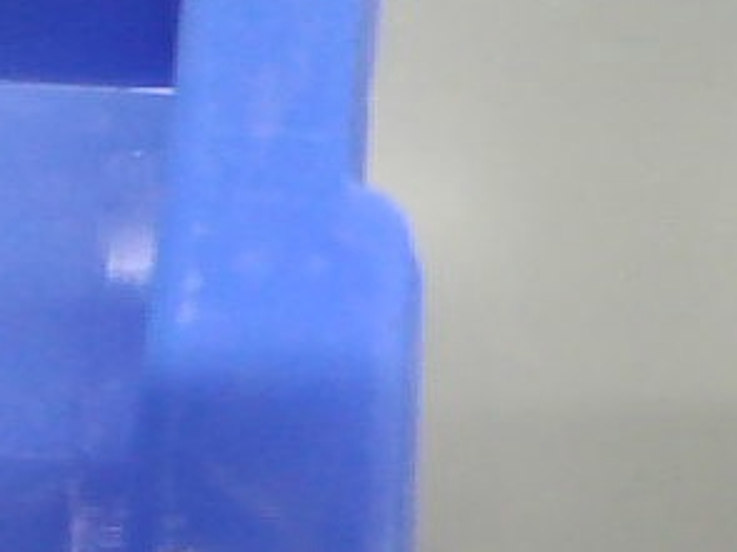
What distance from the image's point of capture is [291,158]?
0.093 meters

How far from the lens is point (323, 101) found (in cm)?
9.6

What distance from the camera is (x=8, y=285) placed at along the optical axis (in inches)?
10.89

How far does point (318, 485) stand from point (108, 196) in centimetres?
21.1

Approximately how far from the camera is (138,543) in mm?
84

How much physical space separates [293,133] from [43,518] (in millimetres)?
190

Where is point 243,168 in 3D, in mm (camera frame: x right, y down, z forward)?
(-9, -8, 93)

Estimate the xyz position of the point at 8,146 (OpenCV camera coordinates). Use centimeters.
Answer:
(-8.5, -3.1, 28.7)

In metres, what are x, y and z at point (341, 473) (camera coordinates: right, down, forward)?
(-0.002, 0.014, 0.086)

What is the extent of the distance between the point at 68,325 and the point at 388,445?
202 mm

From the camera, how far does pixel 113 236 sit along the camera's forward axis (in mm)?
282

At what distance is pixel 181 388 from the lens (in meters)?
0.084

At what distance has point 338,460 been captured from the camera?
0.086m

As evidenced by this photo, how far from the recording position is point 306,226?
9.1 cm

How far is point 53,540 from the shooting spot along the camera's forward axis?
0.260 m
